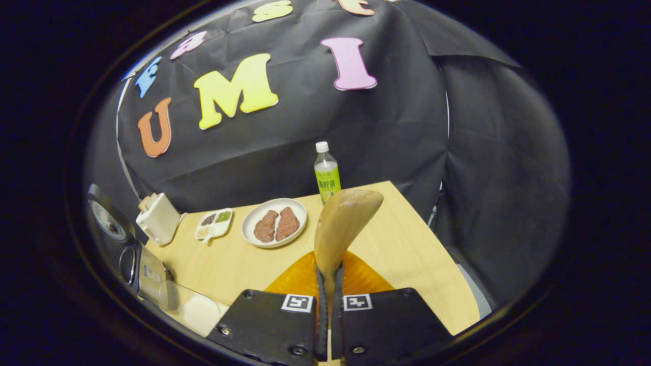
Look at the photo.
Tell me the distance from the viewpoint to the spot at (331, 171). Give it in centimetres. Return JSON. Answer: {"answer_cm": 40.2}
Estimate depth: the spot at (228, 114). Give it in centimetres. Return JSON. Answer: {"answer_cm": 49.9}
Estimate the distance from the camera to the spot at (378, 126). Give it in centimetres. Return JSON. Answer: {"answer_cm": 58.8}
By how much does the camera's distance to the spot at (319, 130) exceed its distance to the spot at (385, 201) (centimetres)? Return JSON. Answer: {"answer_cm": 11.8}
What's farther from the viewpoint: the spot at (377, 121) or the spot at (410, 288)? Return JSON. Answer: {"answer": "spot at (377, 121)"}
